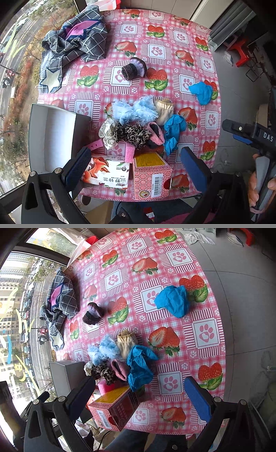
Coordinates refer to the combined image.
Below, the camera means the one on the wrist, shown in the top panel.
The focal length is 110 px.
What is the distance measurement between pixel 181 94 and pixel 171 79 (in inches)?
2.55

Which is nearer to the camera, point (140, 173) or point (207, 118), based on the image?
point (140, 173)

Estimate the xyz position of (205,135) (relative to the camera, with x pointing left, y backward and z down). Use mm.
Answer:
(-270, -345, 69)

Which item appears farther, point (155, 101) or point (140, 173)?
point (155, 101)

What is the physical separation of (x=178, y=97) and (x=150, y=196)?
0.31m

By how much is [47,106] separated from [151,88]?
1.282 feet

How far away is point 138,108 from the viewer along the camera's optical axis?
0.30 m

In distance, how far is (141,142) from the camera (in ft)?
0.89

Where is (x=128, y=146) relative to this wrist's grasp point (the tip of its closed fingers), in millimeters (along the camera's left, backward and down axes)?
(18, -130, 40)

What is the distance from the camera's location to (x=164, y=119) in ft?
1.01

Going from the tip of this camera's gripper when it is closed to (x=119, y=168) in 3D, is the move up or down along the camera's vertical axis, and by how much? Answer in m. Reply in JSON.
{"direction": "down", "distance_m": 0.106}

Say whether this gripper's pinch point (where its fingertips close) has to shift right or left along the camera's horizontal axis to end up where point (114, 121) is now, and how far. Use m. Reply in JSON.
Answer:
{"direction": "left", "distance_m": 0.059}

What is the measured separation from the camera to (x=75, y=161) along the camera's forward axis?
0.260ft

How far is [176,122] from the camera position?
29.5 cm

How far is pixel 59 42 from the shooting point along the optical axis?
24.6 centimetres

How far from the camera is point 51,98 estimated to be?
317mm

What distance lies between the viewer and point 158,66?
345 mm

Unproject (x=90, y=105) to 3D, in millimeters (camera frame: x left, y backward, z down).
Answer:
(148, -326, -39)

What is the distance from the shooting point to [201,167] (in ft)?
0.22

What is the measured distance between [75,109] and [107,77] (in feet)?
0.50

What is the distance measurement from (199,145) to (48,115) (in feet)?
1.94

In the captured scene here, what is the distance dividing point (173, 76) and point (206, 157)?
351 millimetres

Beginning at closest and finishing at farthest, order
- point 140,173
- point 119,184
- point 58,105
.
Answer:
1. point 140,173
2. point 119,184
3. point 58,105

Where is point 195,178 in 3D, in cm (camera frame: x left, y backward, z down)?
(-5.2, -7.0, 5.3)

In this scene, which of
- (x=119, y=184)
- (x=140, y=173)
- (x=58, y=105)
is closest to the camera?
(x=140, y=173)

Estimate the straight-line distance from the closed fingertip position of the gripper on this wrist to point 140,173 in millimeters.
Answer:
89
